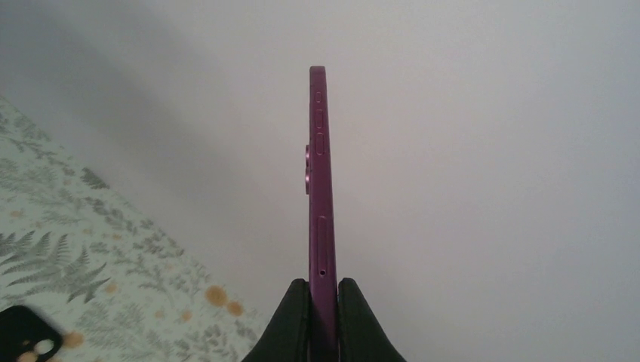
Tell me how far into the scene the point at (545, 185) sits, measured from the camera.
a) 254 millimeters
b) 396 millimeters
b) 396 millimeters
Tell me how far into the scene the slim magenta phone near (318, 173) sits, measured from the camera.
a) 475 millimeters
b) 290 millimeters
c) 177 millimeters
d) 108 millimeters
d) 108 millimeters
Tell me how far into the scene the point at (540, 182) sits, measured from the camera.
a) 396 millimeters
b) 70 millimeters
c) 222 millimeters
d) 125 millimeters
a) 396 millimeters
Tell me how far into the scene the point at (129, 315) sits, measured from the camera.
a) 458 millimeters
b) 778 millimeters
a) 458 millimeters
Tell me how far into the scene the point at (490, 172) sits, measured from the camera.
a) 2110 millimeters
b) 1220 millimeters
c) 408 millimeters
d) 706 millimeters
c) 408 millimeters
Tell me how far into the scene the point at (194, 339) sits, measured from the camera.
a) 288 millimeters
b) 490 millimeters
b) 490 millimeters
